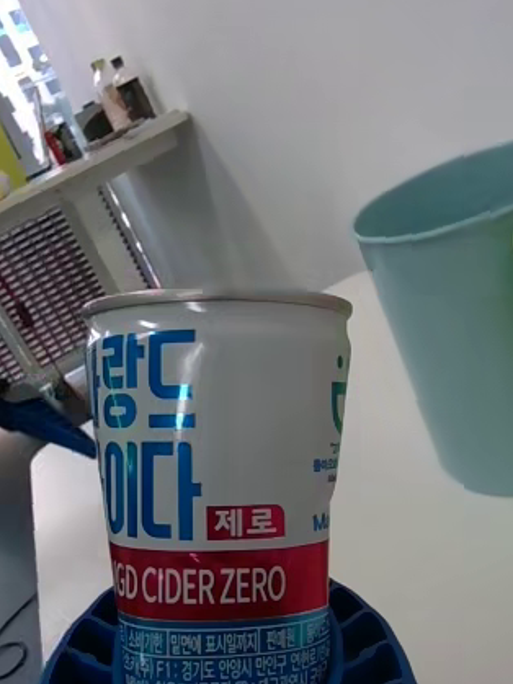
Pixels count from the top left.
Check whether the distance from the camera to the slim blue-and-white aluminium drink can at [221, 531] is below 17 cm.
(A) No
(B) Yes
(B)
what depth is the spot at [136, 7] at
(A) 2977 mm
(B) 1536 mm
(B)
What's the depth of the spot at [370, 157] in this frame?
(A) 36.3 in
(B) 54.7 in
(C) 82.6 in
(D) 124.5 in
(A)
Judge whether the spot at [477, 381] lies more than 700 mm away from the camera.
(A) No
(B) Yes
(A)
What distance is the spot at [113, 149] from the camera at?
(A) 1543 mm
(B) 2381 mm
(A)
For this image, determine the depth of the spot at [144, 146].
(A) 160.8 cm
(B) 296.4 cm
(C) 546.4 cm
(A)
